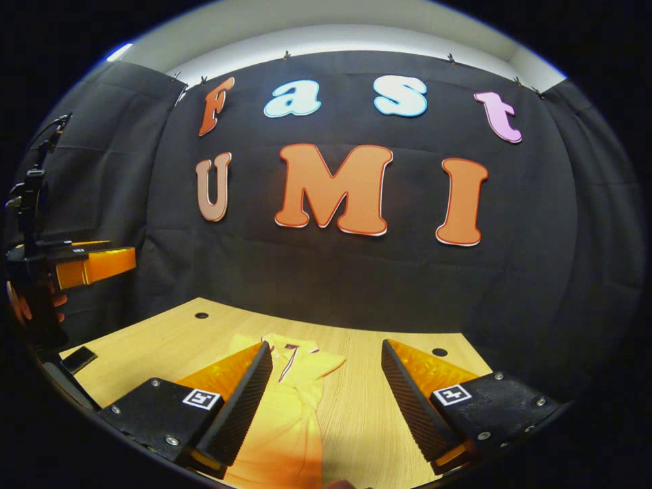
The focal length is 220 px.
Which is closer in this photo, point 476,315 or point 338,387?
point 338,387

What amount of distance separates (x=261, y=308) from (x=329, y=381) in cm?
44.9

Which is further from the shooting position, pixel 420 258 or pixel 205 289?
pixel 205 289

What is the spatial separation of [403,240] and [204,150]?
84.0 cm

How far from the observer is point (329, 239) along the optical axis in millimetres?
666

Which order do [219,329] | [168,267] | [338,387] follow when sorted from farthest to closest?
[168,267] → [219,329] → [338,387]

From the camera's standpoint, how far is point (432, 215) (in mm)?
591

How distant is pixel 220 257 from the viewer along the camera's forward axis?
761mm

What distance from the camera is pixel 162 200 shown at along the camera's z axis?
2.311ft

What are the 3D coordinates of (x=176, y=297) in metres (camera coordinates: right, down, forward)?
(-0.652, 0.258, 0.769)

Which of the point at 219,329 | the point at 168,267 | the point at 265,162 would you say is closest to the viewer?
the point at 219,329

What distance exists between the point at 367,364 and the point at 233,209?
0.698 metres

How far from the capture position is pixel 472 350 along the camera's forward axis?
480mm

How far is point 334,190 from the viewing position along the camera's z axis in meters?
0.636

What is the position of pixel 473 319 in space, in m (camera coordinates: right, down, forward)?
(0.527, 0.297, 0.605)

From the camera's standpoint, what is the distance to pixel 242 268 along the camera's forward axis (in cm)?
74.8

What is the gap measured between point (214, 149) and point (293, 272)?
0.626 metres

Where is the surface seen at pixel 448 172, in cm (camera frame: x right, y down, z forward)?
(37.4, -25.2, 55.7)

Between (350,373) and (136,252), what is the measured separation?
0.970 metres

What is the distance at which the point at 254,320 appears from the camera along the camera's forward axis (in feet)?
2.227

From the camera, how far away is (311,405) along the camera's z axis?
30.1 centimetres

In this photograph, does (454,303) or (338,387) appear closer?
(338,387)

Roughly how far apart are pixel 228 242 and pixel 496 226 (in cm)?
93.0
